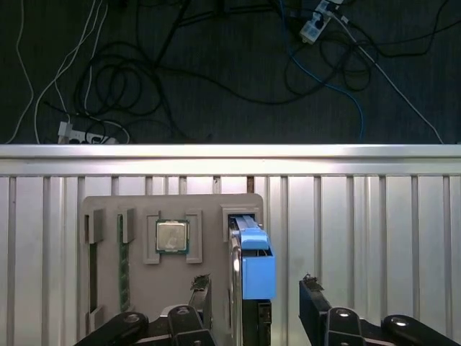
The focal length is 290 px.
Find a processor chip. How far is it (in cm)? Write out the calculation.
Position in the image: (171, 237)
Endpoints: (171, 252), (172, 220)
Apparent size = √((172 - 171)² + (252 - 220)²) = 32 px
Real size ≈ 3.5 cm
Depth = focal length × real size / apparent size = 290 × 3.5 / 32 = 31.7 cm
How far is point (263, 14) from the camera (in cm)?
116.2
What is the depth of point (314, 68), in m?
1.169
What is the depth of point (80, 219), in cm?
30.1
